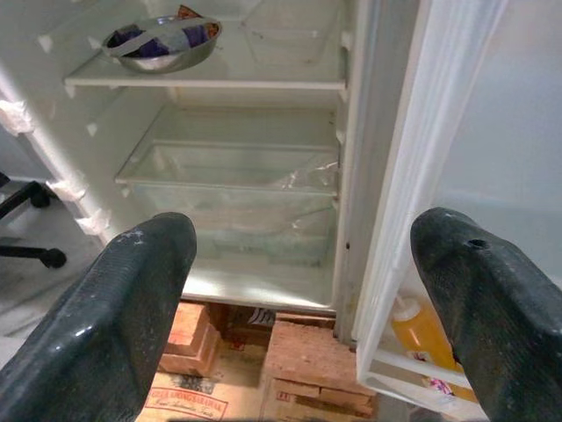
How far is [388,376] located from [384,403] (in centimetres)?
34.1

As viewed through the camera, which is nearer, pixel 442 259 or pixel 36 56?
pixel 442 259

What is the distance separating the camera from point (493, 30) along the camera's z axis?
0.16 metres

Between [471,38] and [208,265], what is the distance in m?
0.65

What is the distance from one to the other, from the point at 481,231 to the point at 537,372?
32 millimetres

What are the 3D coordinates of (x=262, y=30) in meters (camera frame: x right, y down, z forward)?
(-0.027, -0.236, 0.464)

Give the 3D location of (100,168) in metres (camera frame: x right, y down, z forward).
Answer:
(-0.290, -0.066, 0.562)

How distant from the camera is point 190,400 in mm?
782

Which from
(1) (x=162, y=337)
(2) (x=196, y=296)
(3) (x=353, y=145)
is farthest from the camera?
(2) (x=196, y=296)

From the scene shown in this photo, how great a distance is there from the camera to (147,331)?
6.9 cm

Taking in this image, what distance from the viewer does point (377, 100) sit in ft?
1.00

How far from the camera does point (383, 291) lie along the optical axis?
1.154 ft

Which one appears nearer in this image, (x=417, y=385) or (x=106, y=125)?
(x=417, y=385)

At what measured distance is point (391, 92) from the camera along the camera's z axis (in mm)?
292

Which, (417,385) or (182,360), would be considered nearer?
(417,385)

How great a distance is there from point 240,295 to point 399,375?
1.082ft

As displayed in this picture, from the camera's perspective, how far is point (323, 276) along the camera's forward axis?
27.81 inches

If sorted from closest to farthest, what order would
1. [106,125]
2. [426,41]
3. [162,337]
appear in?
1. [162,337]
2. [426,41]
3. [106,125]

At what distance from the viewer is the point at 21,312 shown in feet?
3.11

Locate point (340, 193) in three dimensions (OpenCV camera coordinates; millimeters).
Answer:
(72, -21, 449)

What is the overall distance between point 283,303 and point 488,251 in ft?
2.09

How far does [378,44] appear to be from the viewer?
273 mm

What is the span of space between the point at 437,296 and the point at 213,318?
763 millimetres
